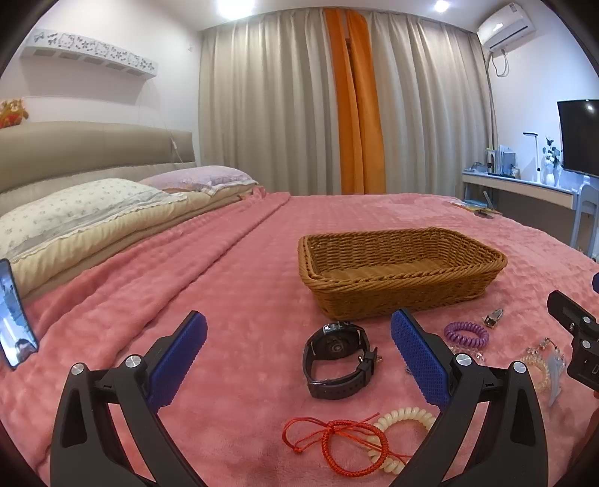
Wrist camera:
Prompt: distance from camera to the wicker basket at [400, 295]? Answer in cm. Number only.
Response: 22.5

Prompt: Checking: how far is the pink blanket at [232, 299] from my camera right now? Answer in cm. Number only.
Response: 31.4

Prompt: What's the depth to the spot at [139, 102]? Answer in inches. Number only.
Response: 44.3

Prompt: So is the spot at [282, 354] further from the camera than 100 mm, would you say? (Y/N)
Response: Y

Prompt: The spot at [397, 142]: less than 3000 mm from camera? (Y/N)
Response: Y

